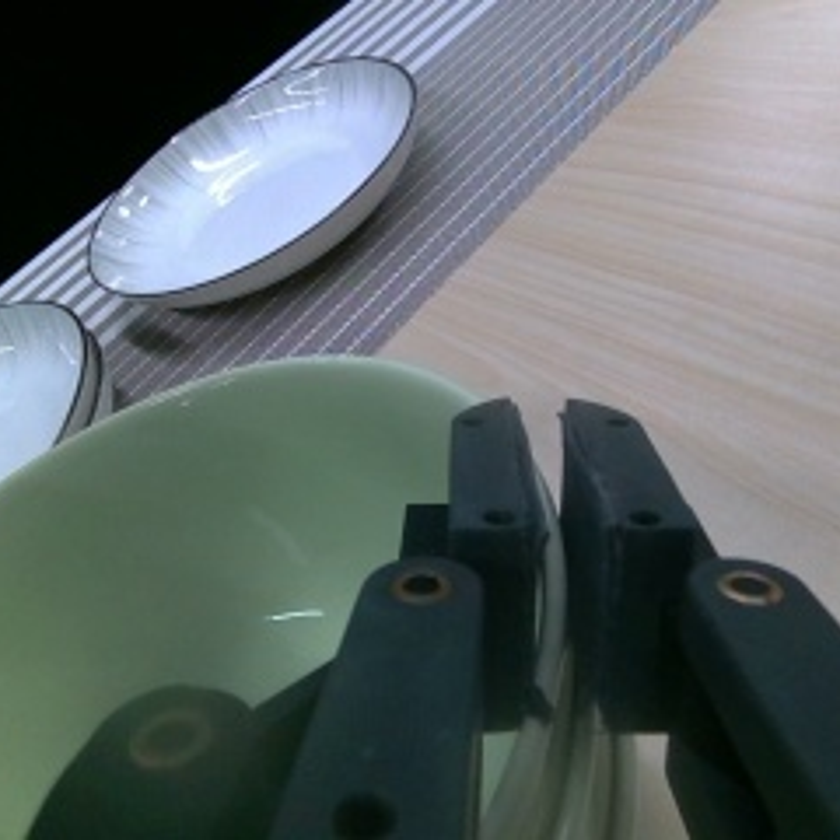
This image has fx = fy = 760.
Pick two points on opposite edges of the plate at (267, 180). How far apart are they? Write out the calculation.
Real size ~ 17.4 cm
Edges: (108, 288), (414, 85)
Size in pixels = sqrt((414 - 108)**2 + (288 - 85)**2) = 367 px
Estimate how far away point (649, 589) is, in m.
0.079
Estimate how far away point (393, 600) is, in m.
0.068
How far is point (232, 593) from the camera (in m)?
0.185
